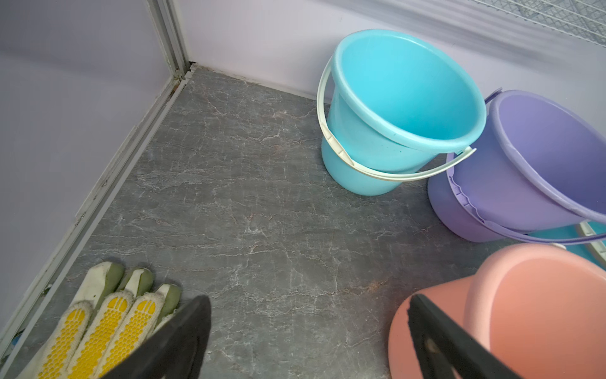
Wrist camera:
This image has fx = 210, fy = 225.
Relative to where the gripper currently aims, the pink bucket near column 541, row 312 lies 248 millimetres right and 124 millimetres down.
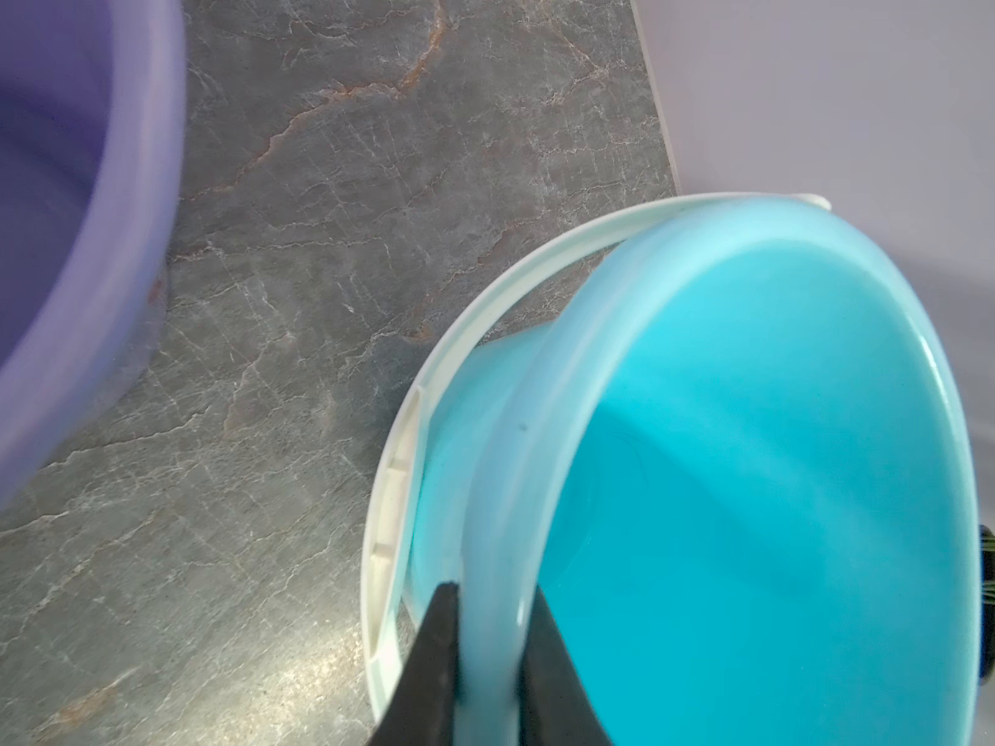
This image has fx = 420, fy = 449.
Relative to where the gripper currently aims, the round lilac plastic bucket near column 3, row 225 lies 213 millimetres left and 57 millimetres up.
